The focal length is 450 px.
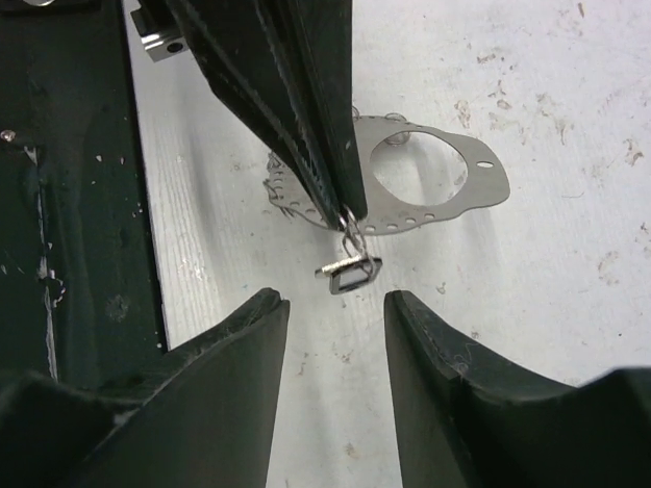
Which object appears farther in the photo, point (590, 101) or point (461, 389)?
point (590, 101)

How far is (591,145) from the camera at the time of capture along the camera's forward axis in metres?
0.328

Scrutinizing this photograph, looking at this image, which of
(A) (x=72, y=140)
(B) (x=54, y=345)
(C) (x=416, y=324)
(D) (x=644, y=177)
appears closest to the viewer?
(C) (x=416, y=324)

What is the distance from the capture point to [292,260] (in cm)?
29.9

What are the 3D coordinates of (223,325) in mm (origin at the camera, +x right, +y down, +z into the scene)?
(-25, 20, 111)

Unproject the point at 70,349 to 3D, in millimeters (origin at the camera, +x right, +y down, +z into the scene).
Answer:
(-155, 64, 279)

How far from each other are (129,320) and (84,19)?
21.3 cm

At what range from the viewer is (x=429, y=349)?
9.1 centimetres

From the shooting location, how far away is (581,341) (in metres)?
0.300

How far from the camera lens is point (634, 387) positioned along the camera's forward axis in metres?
0.032

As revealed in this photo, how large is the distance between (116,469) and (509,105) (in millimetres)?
348

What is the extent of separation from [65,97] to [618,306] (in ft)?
1.331

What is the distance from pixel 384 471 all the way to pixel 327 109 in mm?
232

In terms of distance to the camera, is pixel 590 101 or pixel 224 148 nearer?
pixel 224 148

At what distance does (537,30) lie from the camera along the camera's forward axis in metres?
0.344

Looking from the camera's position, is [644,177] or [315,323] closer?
[315,323]

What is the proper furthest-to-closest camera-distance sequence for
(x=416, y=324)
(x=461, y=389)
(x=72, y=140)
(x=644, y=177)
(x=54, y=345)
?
(x=644, y=177)
(x=72, y=140)
(x=54, y=345)
(x=416, y=324)
(x=461, y=389)

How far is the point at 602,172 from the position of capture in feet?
1.066

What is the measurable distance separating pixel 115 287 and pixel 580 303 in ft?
1.016

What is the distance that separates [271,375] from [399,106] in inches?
9.87

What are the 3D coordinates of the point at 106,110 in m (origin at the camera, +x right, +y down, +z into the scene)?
(-0.147, -0.090, 0.309)

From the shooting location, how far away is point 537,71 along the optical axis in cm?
33.7

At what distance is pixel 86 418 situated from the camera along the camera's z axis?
0.138 feet
